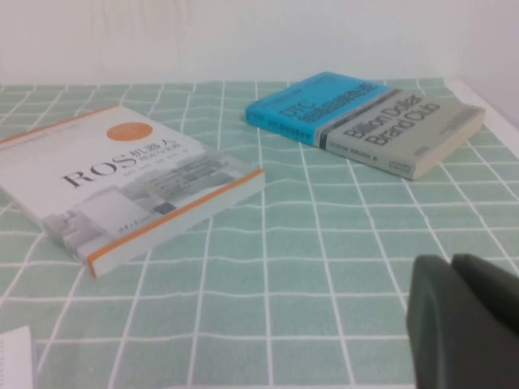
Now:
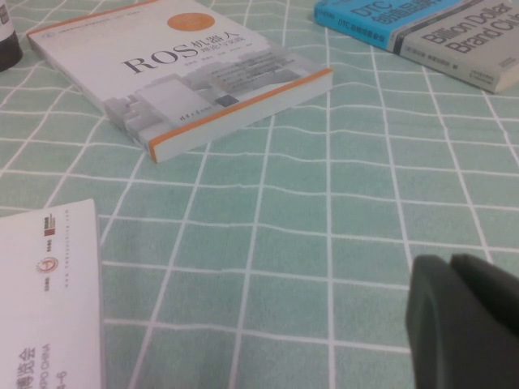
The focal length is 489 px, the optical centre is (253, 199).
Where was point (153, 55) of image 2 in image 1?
[92, 168]
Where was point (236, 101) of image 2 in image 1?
[174, 208]
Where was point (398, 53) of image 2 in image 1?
[324, 148]
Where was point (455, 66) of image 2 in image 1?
[375, 158]
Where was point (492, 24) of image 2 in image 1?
[406, 115]
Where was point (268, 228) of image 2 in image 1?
[208, 337]
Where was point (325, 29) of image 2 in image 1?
[257, 129]
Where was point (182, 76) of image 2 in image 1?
[121, 187]
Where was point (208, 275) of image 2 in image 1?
out of view
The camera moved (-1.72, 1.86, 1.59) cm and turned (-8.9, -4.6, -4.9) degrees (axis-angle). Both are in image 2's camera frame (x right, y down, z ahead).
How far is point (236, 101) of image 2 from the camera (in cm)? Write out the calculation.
In image 1: (174, 208)
Lens distortion: small
With the camera's turn undone = (174, 208) rotated by (8.9, 4.6, 4.9) degrees = (216, 127)
Disparity in y = 127 - 101 = 26 px
Pixels from centre = 127 - 199 = -72 px
Depth = (focal length · move down - pixels from centre · move ahead) / disparity = (489 · 1.86 - (-72) · 1.59) / 26 = (909.54 - (-114.48)) / 26 = 1024.02 / 26 = 39.4 cm
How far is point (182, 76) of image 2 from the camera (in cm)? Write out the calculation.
In image 1: (121, 187)
Lens distortion: small
With the camera's turn undone = (121, 187) rotated by (8.9, 4.6, 4.9) degrees = (165, 101)
Disparity in y = 101 - 76 = 25 px
Pixels from centre = 101 - 199 = -98 px
Depth = (focal length · move down - pixels from centre · move ahead) / disparity = (489 · 1.86 - (-98) · 1.59) / 25 = (909.54 - (-155.82)) / 25 = 1065.36 / 25 = 42.6 cm
